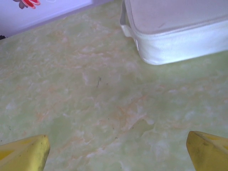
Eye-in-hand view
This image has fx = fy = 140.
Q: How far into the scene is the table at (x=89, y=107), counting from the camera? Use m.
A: 0.313
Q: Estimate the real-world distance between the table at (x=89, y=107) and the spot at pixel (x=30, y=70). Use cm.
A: 24.5
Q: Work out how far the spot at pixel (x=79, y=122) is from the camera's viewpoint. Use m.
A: 0.302
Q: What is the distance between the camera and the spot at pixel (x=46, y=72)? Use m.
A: 0.396
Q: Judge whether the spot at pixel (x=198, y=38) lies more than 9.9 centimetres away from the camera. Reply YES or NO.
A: YES
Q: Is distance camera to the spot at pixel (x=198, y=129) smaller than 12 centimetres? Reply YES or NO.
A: NO
